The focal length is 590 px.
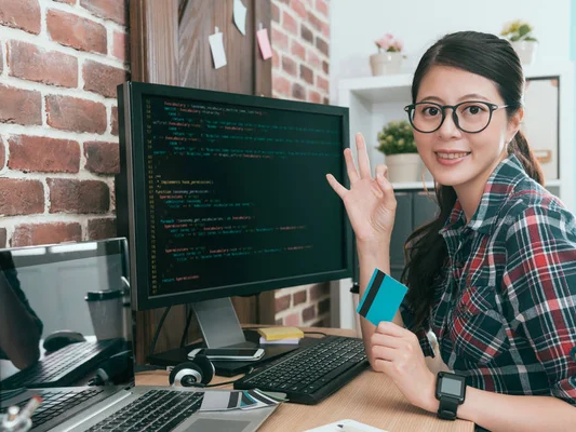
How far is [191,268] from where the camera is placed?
3.80 feet

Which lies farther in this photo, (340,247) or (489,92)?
(340,247)

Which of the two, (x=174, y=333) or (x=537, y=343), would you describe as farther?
(x=174, y=333)

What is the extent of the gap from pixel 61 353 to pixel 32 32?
1.98 feet

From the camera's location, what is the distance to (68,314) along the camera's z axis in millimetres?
835

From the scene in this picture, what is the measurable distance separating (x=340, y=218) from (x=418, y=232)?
19cm

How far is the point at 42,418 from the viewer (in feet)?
2.59

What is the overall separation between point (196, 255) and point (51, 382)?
1.35 feet

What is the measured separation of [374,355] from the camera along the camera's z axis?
3.33 ft

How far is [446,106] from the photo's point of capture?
1.13 meters

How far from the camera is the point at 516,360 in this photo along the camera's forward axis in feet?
3.43

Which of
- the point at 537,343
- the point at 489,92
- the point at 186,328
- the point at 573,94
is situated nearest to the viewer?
the point at 537,343

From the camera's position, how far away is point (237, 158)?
124cm

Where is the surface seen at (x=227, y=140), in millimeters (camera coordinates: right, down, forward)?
(-125, -155, 1220)

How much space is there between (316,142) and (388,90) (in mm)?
1132

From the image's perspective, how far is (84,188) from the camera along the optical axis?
1.21 m

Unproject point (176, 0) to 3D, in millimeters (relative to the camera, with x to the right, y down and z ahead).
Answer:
(-272, -527, 1444)

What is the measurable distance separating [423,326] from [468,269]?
0.76 ft

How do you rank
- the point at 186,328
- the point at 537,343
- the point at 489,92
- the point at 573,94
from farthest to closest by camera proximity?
the point at 573,94 → the point at 186,328 → the point at 489,92 → the point at 537,343

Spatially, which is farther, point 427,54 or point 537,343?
point 427,54

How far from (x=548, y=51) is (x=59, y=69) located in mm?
2030

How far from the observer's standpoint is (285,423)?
0.88m

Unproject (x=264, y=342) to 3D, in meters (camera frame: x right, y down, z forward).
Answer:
(-0.05, 0.29, 1.36)
